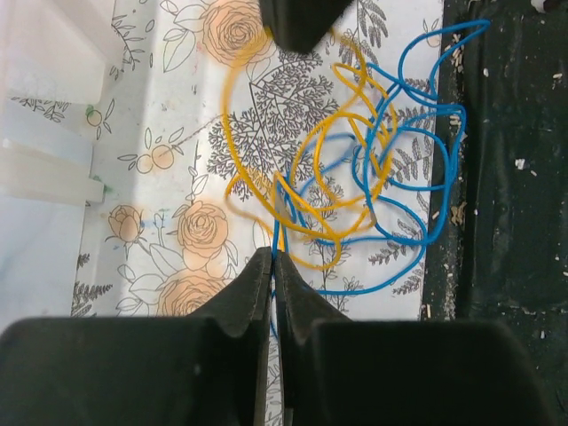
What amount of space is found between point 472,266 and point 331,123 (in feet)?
0.348

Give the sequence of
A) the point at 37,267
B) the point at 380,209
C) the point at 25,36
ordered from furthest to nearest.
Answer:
the point at 380,209, the point at 37,267, the point at 25,36

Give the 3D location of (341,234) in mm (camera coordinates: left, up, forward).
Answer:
(-33, -9, 177)

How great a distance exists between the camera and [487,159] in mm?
185

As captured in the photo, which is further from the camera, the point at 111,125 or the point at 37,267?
the point at 111,125

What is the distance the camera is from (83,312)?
0.175m

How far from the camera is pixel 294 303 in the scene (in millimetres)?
86

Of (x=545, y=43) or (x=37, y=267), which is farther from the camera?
(x=545, y=43)

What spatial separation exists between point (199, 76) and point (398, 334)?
17.9cm

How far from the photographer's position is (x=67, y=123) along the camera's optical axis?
0.591 feet

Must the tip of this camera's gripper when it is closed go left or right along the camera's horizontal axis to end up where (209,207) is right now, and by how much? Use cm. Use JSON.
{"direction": "left", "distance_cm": 3.3}

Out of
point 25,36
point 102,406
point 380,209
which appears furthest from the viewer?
point 380,209

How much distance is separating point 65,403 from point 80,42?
17.1 centimetres

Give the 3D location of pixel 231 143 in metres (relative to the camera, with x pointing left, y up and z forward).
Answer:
(0.024, 0.038, 0.179)

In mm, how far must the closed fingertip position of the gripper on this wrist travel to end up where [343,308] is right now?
52

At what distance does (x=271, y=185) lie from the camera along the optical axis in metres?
0.179

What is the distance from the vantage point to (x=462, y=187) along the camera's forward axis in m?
0.186

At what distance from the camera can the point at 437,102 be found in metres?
0.185

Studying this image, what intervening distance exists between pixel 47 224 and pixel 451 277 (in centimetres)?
19.3

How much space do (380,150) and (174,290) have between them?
12.7 cm

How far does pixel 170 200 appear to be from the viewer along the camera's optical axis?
0.178 m

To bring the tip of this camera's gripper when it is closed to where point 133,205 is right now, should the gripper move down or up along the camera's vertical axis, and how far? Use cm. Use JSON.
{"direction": "up", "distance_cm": 2.4}

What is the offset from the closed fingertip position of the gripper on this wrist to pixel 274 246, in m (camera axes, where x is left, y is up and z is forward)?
(0.000, 0.003, 0.026)

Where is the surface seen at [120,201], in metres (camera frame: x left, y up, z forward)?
(0.081, 0.008, 0.178)

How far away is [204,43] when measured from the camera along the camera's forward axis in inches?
7.21

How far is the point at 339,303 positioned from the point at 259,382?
0.126 m
